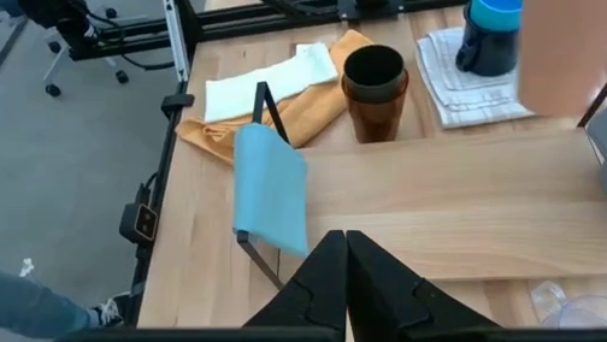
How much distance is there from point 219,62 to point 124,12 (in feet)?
7.03

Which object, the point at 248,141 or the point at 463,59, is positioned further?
the point at 463,59

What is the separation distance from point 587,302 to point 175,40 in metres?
0.76

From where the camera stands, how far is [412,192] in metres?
0.50

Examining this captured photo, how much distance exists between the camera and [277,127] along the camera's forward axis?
0.54 m

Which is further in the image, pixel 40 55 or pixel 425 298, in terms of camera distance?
pixel 40 55

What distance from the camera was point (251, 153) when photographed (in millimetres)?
394

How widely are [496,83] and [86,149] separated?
1.89 meters

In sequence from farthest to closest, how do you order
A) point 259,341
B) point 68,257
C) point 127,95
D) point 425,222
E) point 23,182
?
point 127,95 → point 23,182 → point 68,257 → point 425,222 → point 259,341

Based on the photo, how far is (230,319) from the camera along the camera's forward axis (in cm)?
49.7

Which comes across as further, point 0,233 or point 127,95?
point 127,95

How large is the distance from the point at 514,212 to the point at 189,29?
66.8 centimetres

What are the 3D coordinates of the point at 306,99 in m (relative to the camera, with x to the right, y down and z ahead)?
(0.005, -0.116, 0.638)

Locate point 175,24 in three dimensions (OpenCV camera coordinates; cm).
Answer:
(-23.9, -27.3, 73.5)

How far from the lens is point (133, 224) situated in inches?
21.37

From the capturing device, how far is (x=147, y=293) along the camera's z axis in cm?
53.5

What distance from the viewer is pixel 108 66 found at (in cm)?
224.9

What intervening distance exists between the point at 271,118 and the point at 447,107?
0.905 ft

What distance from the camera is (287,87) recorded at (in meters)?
0.67

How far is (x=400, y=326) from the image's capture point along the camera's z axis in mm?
60

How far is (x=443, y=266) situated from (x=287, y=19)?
57.2 cm

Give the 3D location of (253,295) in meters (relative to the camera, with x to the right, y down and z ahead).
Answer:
(-0.065, 0.163, 0.508)

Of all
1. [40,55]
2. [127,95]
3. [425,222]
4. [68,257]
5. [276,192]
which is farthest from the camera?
[40,55]
